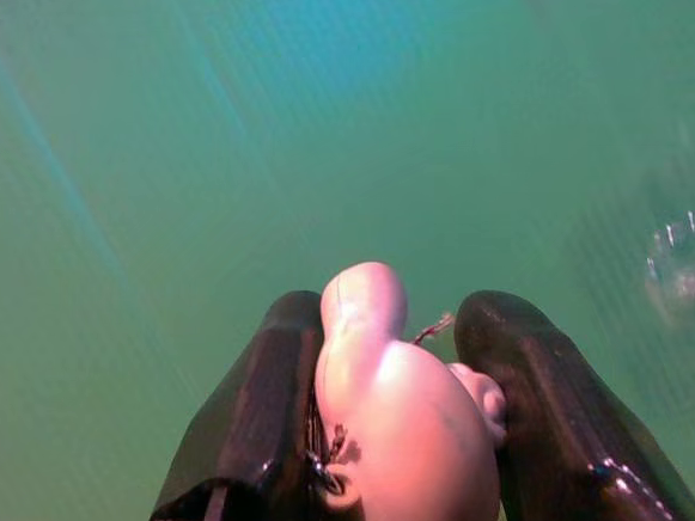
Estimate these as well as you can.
From the lens, the pale keychain at pixel 400,441 is about 2 in away.
A straight line from the pale keychain at pixel 400,441 to the point at 171,146 would be 3 in long.
The vector from the point at 497,71 to the point at 62,197 has a length of 4 in.
The camera is separated from the point at 497,71 by 4 in.
Comparing the point at 171,146 and the point at 221,386, the smaller distance from the camera belongs to the point at 221,386.
Along the camera's viewing axis, the point at 438,251 is 4 in out.
The distance between the camera and the point at 591,75 comes out to 4 in.
The estimated depth of the point at 62,197 from the camera is 5 in.
